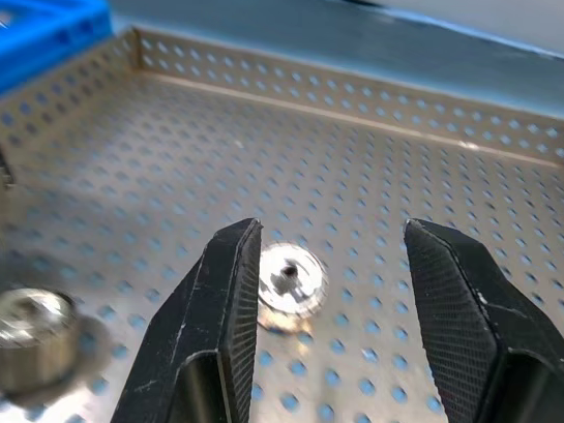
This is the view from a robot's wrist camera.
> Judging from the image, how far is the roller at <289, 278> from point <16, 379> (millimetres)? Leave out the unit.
112
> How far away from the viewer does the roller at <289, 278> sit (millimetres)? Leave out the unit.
194
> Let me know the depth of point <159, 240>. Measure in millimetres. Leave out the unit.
221
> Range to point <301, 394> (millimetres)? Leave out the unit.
171
